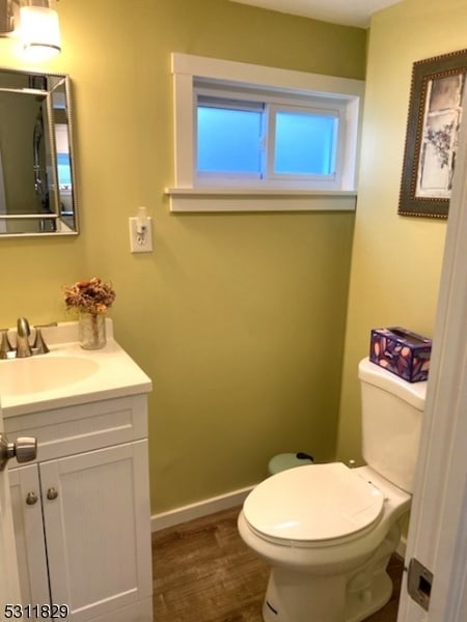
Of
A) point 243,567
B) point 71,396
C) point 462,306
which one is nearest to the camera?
point 462,306

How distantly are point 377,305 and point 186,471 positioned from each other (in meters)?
1.12

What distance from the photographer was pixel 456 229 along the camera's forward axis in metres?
0.53

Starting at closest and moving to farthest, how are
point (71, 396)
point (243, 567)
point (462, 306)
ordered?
point (462, 306), point (71, 396), point (243, 567)

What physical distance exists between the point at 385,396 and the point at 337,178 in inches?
41.5

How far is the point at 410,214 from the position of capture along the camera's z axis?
1.82m

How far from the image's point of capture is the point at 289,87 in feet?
6.24

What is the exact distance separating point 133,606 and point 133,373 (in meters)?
0.79

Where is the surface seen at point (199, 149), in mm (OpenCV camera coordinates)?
(-138, -660, 1922)

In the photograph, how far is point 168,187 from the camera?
1780 mm

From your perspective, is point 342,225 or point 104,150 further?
point 342,225

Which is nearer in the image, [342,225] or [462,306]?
[462,306]

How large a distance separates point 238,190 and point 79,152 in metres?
0.61

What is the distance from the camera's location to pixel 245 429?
2193 millimetres

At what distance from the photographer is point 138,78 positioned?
1.65 meters

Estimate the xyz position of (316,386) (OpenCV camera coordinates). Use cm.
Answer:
(41, 37, 233)

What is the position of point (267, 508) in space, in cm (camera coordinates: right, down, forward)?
(11, 64, 152)

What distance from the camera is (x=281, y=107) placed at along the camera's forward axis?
6.59 feet

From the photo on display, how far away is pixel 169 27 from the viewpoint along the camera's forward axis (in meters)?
1.66

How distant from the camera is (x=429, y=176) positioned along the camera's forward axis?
68.1 inches

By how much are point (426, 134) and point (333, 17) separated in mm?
632

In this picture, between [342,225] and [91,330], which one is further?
[342,225]

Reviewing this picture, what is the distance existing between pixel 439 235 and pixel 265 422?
3.72ft
